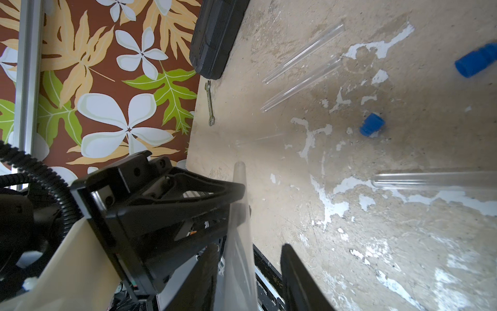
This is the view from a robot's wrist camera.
* **the tube at (334, 30) L/R of the fingertips:** right
* **hand-frame displacement to the blue stopper at (373, 122):** right 5.1 inches, up 1.4 inches and forward 4.5 inches
* **the tube at (334, 30) approach depth from the gripper tips:** 8.7 inches
* **Wrist-cam up/down from the gripper's centerline toward the tube at (334, 30):** up
